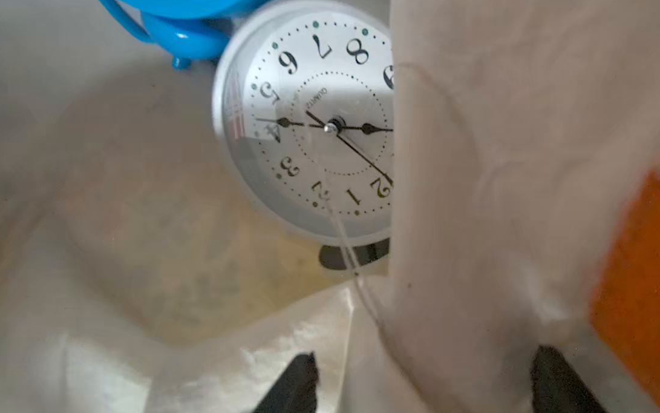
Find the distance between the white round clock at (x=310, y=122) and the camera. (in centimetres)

It's about 17.6cm away.

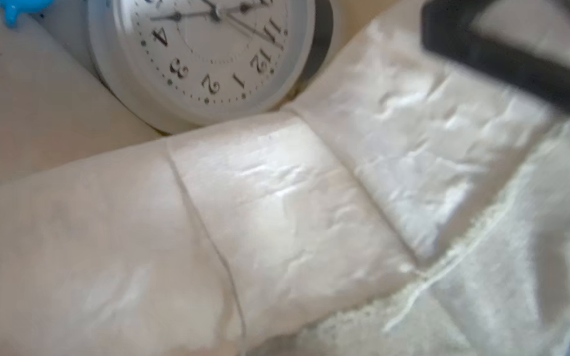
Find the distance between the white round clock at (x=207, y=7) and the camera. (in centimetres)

It's about 19.4cm away.

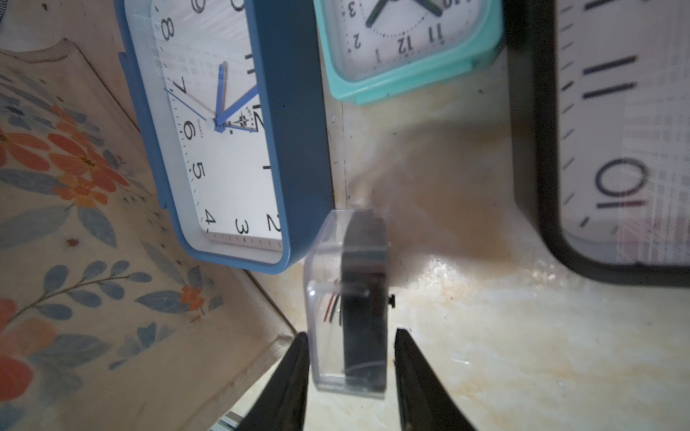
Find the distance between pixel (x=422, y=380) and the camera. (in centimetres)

It's about 6.8cm away.

